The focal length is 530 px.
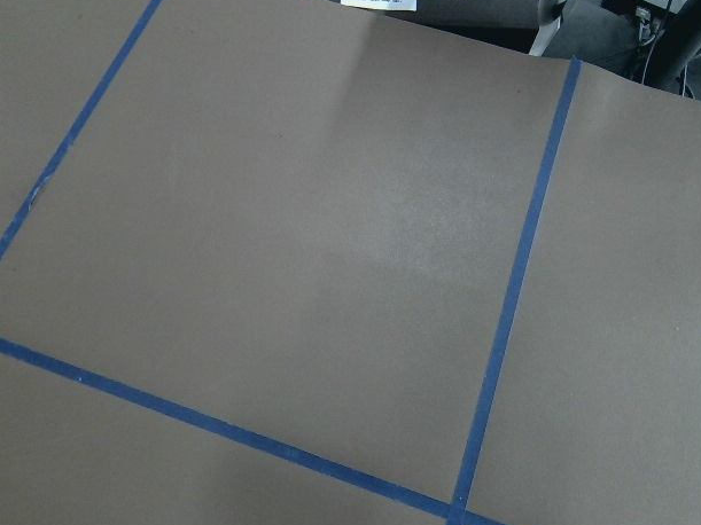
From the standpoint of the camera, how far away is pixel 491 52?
0.497m

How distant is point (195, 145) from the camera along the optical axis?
46.3 centimetres

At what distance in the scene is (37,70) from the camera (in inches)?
19.31

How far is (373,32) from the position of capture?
50.5cm

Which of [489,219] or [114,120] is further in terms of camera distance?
[114,120]

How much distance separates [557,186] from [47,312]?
0.425 metres

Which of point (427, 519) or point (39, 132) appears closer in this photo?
point (427, 519)

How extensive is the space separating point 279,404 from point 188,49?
338 millimetres

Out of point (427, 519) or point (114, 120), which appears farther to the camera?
point (114, 120)

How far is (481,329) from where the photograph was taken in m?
0.408

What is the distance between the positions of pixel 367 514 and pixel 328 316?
0.142 metres

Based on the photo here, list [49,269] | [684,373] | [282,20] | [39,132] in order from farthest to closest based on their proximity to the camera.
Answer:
[282,20] → [39,132] → [49,269] → [684,373]

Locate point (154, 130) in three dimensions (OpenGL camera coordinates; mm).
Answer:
(-173, 117, -468)

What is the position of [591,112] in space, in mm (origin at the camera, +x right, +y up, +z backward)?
(215, 134, -474)

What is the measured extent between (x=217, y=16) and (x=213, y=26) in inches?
0.49

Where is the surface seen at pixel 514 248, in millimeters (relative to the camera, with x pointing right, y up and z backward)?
(133, 12, -431)

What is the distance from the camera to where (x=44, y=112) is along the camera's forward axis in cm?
47.5

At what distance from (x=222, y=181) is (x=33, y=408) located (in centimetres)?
22.4

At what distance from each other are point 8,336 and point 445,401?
335 mm

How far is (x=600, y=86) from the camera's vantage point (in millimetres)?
483

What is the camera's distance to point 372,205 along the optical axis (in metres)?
0.443

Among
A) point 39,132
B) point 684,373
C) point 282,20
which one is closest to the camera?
point 684,373

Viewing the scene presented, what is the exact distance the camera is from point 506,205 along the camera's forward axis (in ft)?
1.456
